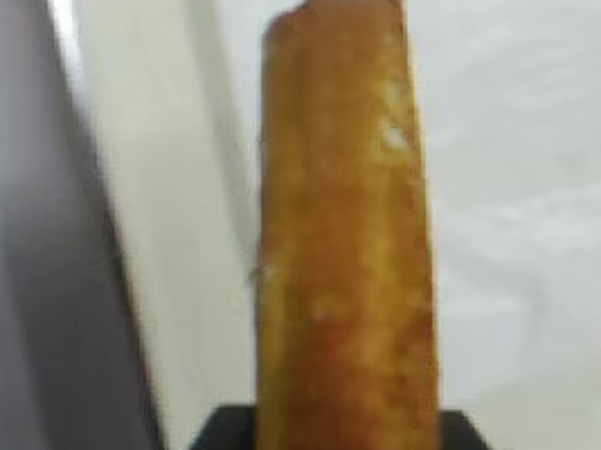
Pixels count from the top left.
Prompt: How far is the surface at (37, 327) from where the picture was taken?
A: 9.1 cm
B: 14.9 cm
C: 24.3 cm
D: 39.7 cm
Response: C: 24.3 cm

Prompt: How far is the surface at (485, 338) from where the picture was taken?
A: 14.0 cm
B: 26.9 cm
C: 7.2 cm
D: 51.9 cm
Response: B: 26.9 cm

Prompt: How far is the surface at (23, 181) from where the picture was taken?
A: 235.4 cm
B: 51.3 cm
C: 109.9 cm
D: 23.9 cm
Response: D: 23.9 cm

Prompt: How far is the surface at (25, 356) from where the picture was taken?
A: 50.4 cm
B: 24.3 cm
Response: B: 24.3 cm

